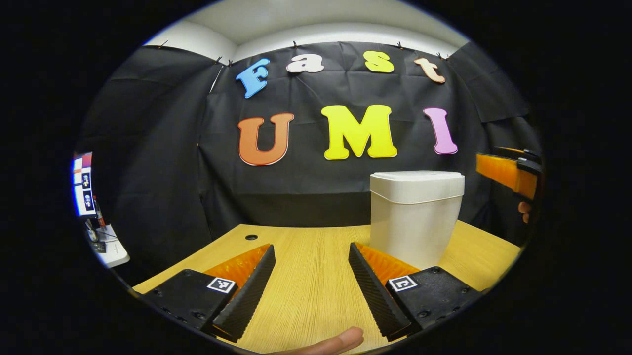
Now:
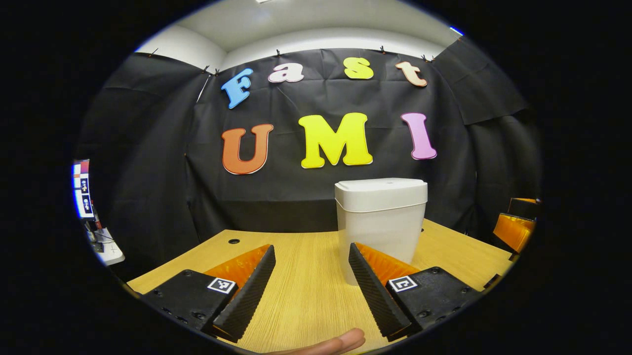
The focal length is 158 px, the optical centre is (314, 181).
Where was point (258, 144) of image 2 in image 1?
[278, 134]
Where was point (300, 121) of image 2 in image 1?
[323, 111]
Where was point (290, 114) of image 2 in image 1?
[312, 103]
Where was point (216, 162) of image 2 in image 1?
[232, 153]
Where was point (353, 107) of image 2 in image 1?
[376, 99]
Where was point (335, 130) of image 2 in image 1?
[359, 121]
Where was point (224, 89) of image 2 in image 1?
[239, 79]
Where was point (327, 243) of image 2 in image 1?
[352, 238]
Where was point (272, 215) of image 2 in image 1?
[292, 208]
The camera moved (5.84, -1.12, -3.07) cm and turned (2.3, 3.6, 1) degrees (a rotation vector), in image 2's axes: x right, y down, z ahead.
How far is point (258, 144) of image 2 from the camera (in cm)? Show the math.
In image 1: (278, 134)
Lens distortion: too large to triangulate
Depth ≈ 70.6 cm
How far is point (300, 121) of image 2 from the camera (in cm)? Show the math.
In image 1: (323, 111)
Lens distortion: too large to triangulate
Depth ≈ 70.1 cm
